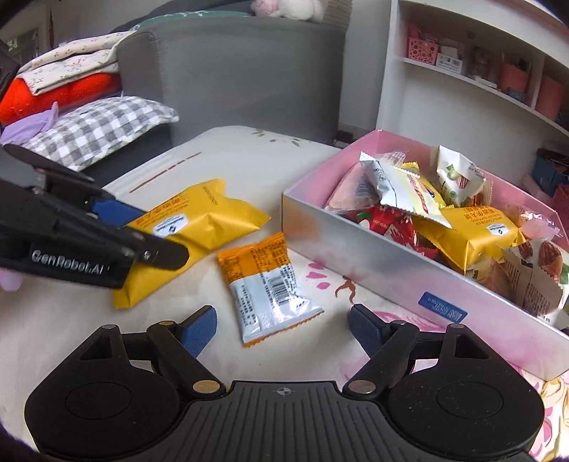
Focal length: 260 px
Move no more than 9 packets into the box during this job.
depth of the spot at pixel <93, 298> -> 15.9 centimeters, roughly.
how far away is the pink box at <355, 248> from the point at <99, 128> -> My estimate is 37.8 centimeters.
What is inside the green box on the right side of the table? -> The box is pink and white, not green, and it holds small wrapped packets.
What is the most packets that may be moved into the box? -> 9 packets
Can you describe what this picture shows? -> A black gripper is over a white floral-patterned table with small wrapped snack packets on it, next to a pink and white box full of more packets, with a grey sofa and white shelves behind.
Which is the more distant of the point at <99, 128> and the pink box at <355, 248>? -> The point at <99, 128>, I'd say.
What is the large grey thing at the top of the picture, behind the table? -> It is a grey sofa.
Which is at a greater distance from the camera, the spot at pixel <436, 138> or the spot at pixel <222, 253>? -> My answer is the spot at pixel <436, 138>.
